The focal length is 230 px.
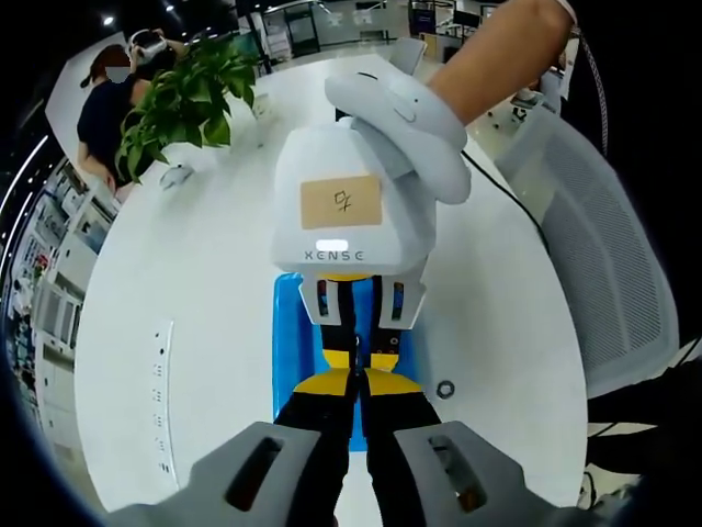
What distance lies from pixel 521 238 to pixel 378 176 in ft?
1.015

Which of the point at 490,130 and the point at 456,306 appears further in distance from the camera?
the point at 490,130

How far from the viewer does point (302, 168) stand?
71mm

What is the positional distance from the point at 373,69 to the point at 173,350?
46.96 inches

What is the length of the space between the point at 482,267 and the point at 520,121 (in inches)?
102.45

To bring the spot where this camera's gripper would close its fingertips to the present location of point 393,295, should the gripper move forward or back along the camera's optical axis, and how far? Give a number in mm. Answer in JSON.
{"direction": "forward", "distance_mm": 34}

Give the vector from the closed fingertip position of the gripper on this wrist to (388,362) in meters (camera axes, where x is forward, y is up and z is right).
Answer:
(0.046, -0.015, 0.021)

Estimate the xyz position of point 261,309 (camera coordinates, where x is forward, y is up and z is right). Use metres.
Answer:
(0.266, -0.055, -0.116)

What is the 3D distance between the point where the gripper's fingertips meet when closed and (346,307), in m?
0.054

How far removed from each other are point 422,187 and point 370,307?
0.184 meters

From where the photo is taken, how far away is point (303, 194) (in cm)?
7.1

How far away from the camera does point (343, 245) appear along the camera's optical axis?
71 millimetres

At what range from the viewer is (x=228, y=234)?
1.110ft

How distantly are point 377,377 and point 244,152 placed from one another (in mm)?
577

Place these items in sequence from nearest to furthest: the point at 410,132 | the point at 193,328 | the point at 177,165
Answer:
the point at 410,132
the point at 193,328
the point at 177,165

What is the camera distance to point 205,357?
0.782ft

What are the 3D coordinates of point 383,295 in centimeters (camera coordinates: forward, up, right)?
(15.1, -2.1, 1.8)

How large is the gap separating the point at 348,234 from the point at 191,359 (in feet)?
1.015

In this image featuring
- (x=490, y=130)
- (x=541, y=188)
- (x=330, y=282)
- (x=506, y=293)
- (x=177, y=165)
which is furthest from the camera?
(x=490, y=130)

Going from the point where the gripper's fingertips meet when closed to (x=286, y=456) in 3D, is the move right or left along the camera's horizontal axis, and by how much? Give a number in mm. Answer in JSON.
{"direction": "left", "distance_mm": 22}

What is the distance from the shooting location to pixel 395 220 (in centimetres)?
7.0

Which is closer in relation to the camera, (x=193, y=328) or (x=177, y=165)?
(x=193, y=328)

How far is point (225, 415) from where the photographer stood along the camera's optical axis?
0.654 feet

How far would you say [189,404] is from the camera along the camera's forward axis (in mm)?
204

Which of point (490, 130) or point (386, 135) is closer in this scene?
point (386, 135)

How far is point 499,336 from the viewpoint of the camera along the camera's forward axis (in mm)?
215

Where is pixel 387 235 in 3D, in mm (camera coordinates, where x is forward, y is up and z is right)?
(70, 9, 10)
